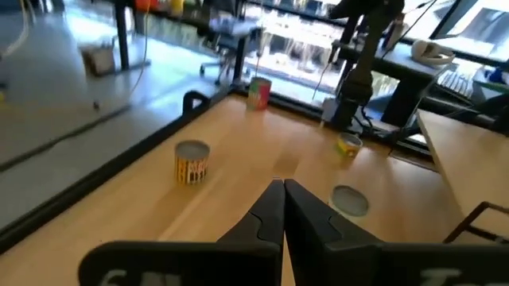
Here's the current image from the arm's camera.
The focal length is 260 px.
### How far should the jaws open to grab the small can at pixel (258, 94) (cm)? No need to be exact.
6 cm

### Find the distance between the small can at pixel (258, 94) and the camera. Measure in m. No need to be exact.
0.77 m

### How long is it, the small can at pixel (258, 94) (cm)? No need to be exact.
9 cm

